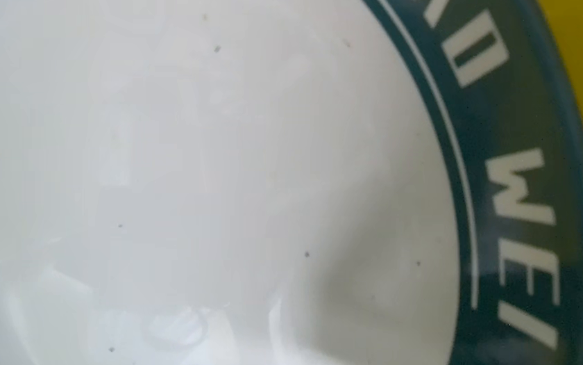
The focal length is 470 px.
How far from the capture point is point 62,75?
0.132 metres

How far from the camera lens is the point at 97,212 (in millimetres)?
137

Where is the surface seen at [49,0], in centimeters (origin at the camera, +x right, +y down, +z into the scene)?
(-5.6, -4.2, 12.8)

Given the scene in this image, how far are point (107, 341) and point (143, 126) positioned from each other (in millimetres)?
57

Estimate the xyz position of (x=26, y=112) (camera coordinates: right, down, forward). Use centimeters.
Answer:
(-6.5, -1.8, 14.0)

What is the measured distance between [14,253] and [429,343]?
0.383ft

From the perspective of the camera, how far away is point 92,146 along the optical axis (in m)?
0.133

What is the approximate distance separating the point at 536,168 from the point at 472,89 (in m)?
0.017

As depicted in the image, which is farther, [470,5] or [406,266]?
[406,266]

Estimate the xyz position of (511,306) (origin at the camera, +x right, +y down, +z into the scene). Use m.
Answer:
(0.039, 0.021, 0.079)

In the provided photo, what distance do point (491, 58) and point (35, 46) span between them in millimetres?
114

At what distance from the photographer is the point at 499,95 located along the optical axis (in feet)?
0.235

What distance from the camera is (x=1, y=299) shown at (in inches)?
6.26

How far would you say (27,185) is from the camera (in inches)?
5.76

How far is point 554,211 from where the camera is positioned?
0.223 ft

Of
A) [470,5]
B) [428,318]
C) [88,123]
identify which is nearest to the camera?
[470,5]

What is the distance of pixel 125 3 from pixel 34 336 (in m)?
0.092

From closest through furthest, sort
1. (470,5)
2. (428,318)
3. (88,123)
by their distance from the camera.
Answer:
(470,5), (428,318), (88,123)

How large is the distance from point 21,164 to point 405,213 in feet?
0.345

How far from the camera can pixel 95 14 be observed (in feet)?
0.404

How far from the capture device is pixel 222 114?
0.113m

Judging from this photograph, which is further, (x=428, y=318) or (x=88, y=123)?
(x=88, y=123)

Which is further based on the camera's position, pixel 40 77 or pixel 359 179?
pixel 40 77
